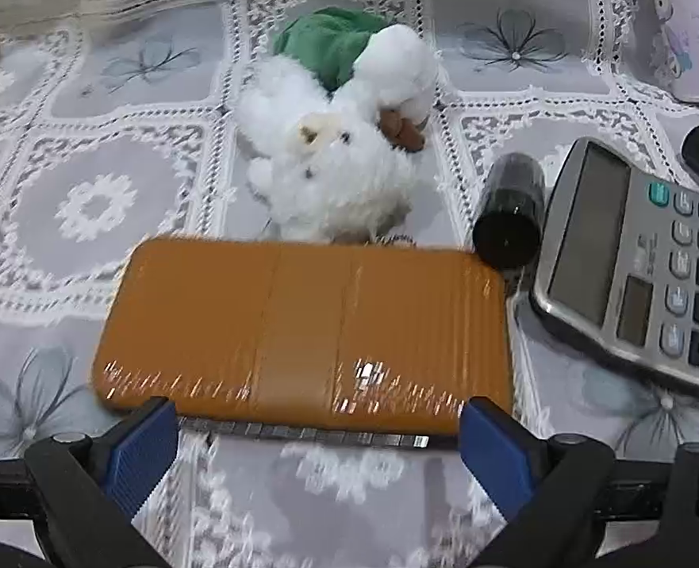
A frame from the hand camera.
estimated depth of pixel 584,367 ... 21.1 cm.
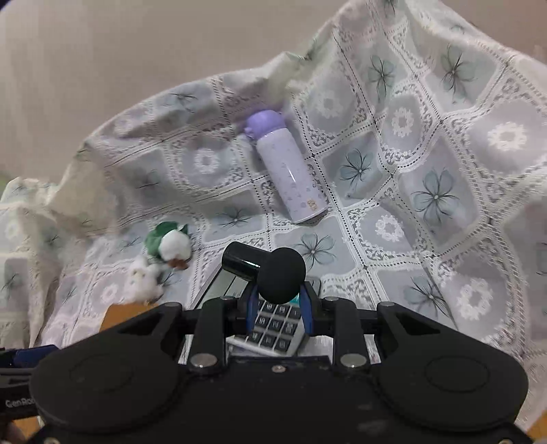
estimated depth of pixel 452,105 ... 23.6 cm.
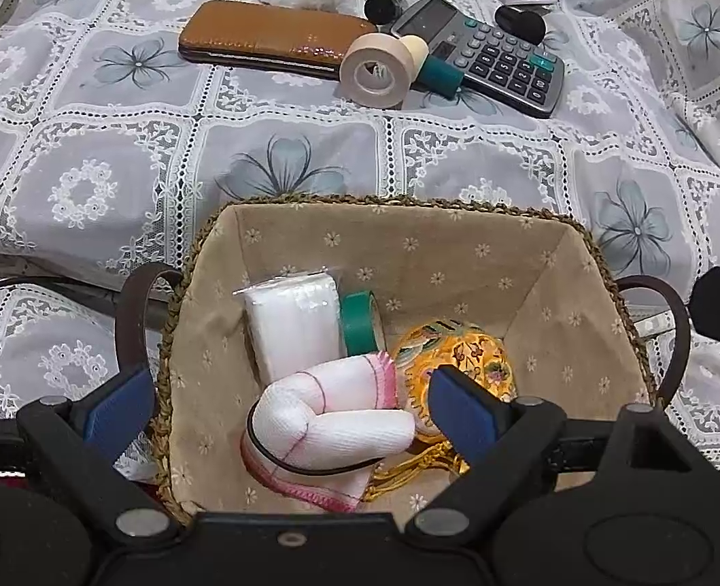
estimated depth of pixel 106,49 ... 33.1 cm.
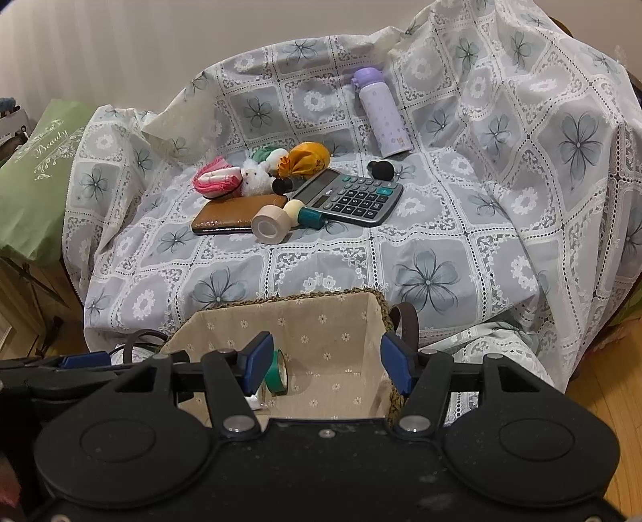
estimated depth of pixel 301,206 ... 40.4 cm.
